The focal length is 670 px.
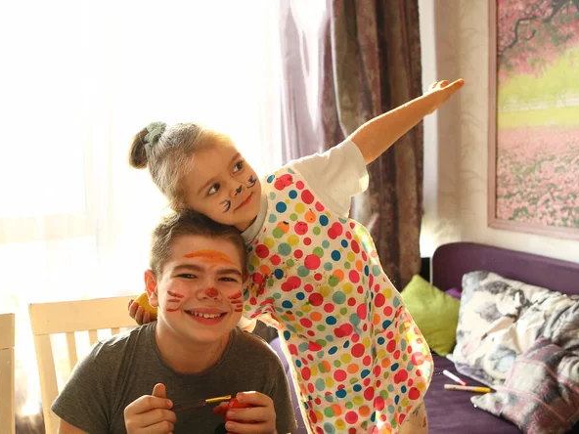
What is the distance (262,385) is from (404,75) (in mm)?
2226

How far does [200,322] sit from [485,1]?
238cm

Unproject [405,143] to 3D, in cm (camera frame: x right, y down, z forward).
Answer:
(57, -36, 328)

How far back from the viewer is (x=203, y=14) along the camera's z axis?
122 inches

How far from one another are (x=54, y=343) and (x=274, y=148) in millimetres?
1356

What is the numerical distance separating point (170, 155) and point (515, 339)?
160cm

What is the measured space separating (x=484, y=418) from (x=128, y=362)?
1.33 metres

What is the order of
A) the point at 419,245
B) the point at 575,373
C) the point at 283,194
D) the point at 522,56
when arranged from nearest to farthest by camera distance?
the point at 283,194
the point at 575,373
the point at 522,56
the point at 419,245

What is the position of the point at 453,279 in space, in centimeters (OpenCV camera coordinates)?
(78, 29, 318)

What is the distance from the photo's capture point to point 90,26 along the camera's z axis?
9.60 feet

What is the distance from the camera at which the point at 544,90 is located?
2.71 metres

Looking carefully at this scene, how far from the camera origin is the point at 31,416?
2930 mm

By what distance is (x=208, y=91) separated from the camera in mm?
3142

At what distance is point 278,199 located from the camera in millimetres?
1525

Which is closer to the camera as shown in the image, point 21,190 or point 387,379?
point 387,379

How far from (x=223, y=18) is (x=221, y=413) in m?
2.30

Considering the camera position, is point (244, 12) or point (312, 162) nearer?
point (312, 162)

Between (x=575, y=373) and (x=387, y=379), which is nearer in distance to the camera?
(x=387, y=379)

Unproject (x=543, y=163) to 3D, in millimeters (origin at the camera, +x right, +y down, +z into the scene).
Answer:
(1031, -216, 2730)

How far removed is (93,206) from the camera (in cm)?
300

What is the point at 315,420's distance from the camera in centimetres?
168

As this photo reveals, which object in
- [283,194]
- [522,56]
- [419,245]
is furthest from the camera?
[419,245]

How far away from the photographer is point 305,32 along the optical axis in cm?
326
